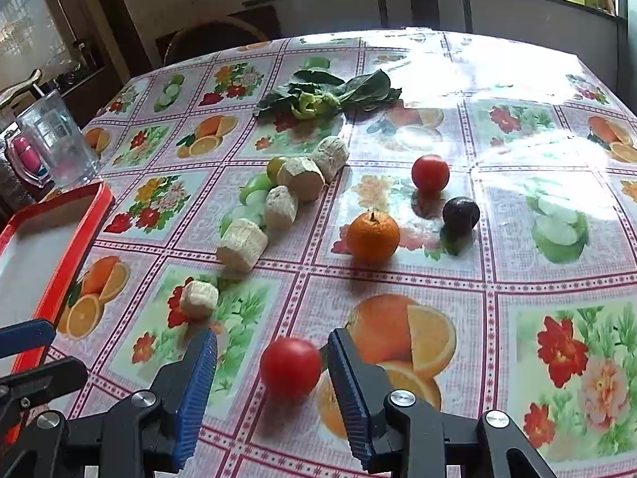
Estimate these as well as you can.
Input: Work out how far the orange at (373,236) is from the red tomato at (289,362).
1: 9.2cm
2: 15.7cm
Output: 1: 9.2cm
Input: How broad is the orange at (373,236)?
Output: 3.4cm
